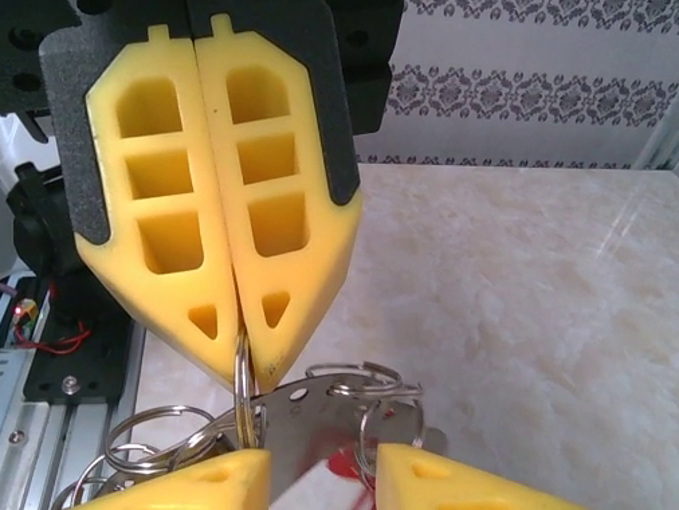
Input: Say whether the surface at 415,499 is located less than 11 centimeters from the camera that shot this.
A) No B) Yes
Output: B)
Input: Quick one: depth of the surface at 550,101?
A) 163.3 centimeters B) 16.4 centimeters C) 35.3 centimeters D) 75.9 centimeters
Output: D)
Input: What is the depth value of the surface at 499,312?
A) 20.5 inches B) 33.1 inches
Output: A)
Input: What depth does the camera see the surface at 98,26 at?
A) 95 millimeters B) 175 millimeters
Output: A)
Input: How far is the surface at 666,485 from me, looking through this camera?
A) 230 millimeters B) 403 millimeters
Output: B)
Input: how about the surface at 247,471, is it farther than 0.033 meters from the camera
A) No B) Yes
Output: B)
